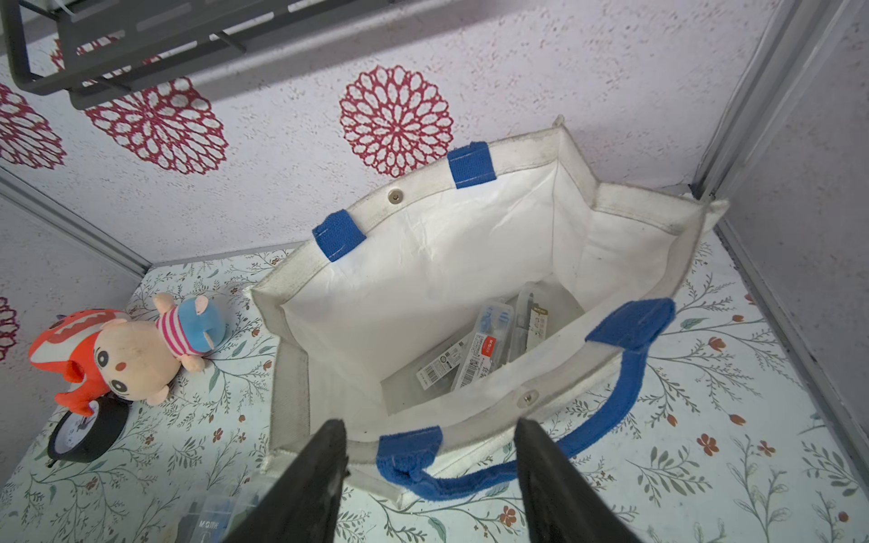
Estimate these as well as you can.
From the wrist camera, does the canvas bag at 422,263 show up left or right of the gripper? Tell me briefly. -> Left, that's it.
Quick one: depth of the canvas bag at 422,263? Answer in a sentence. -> Its depth is about 0.357 m.
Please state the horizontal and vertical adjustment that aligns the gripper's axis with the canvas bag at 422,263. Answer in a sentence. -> Shift 0.012 m left and 0.069 m down.
